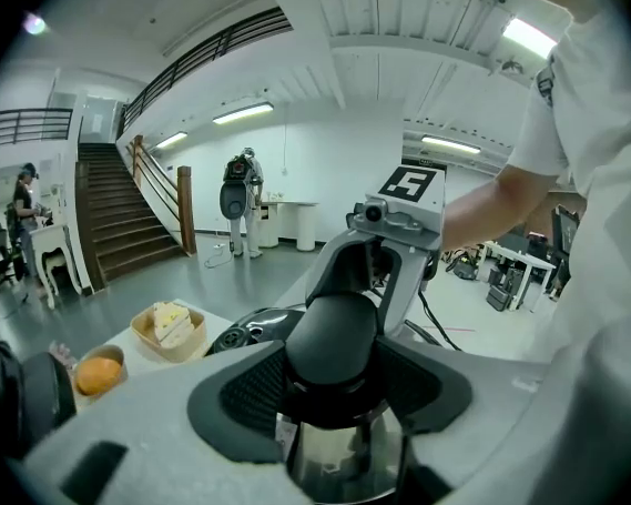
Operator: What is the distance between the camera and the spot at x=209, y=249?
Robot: 2.54 m
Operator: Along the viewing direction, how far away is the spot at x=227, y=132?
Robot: 2.88 m
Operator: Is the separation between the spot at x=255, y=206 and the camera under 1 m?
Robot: No
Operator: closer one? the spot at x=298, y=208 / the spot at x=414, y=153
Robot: The spot at x=298, y=208
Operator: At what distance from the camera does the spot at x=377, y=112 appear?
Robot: 2.15 m
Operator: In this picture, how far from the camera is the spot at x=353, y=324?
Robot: 0.11 m
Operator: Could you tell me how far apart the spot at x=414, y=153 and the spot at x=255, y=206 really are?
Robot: 3.86 m
